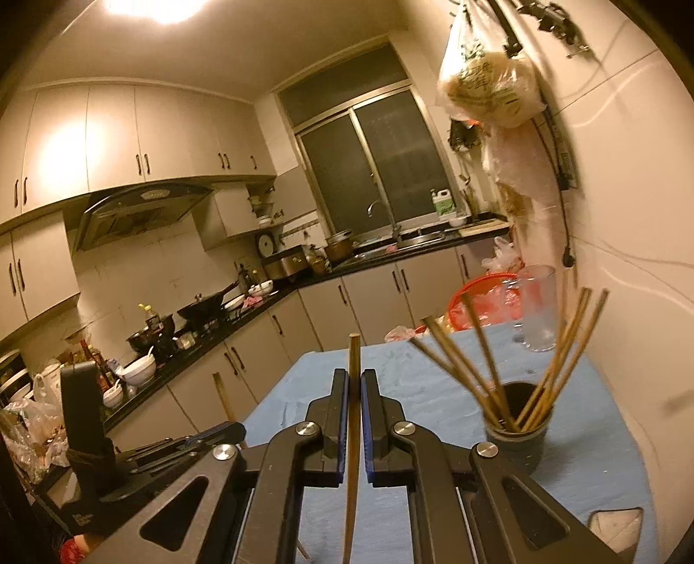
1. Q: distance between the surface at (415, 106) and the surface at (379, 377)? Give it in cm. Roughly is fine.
208 centimeters
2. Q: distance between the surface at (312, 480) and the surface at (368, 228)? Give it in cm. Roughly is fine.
220 centimeters
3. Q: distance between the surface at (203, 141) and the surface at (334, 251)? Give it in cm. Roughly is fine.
130 centimeters
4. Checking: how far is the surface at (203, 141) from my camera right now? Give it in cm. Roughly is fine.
136 centimeters
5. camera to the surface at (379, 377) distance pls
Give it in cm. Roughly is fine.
54 centimeters
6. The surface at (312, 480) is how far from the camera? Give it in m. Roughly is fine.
0.07 meters
